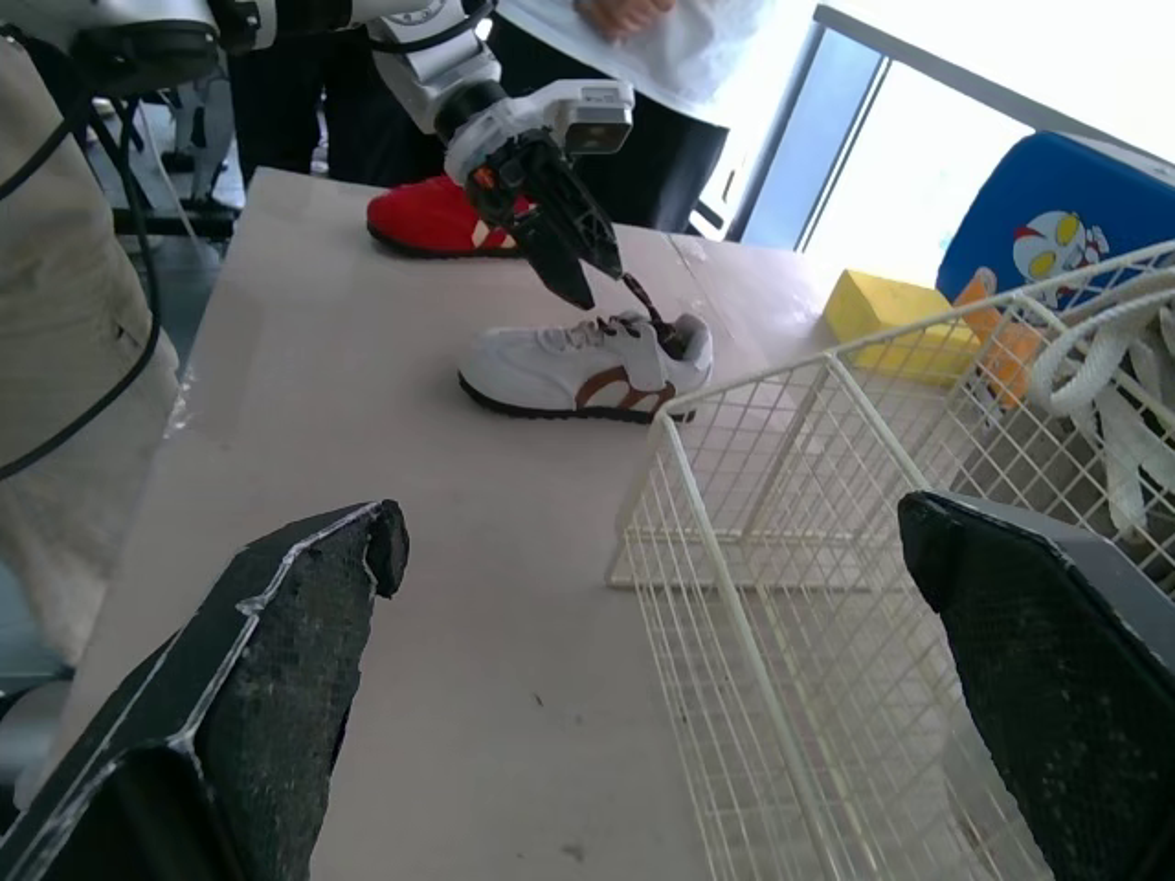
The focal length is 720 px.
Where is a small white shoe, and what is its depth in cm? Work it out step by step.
Position in the image: (593, 368)
Edges: (461, 367), (711, 367)
Span in pixels = 711 − 461 = 250 px
True span ≈ 15.8 cm
Distance from the camera = focal length × true span ÷ span in pixels = 720 × 15.8 ÷ 250 = 45.5 cm
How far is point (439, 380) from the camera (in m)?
0.461
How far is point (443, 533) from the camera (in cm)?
36.7
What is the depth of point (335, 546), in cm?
8.5
